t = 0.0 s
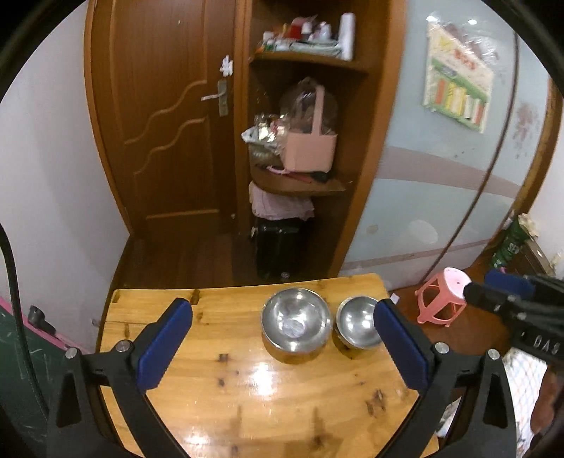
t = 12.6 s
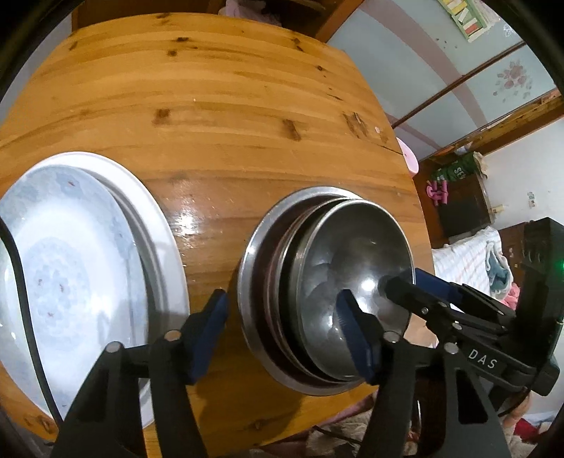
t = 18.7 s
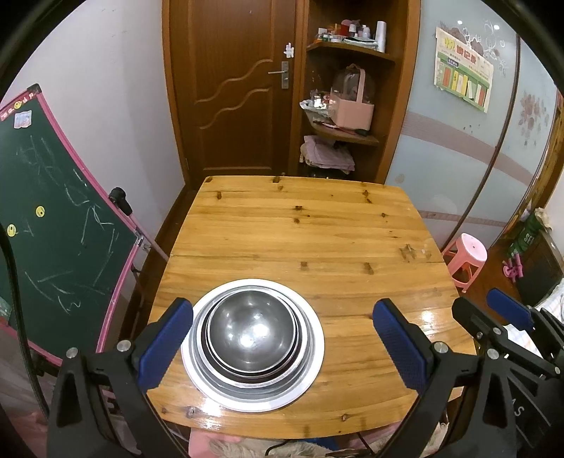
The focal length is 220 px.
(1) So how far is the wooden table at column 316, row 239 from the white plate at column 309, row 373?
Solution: 28.7 cm
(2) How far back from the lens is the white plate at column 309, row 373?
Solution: 27.2 cm
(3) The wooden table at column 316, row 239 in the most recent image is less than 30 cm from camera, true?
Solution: no
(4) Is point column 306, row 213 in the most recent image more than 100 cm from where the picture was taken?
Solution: no
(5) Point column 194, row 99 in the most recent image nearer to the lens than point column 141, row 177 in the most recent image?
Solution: no
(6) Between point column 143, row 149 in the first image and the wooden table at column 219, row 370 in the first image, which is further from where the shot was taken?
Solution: point column 143, row 149 in the first image
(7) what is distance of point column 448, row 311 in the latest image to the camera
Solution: 34.5 cm
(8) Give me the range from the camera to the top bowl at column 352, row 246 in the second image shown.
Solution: 14.1 cm
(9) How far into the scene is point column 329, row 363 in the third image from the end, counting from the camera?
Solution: 34.7 cm
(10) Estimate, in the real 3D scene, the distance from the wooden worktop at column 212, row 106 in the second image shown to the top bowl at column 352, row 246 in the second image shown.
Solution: 19.0 cm
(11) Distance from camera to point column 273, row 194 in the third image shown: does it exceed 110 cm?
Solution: no
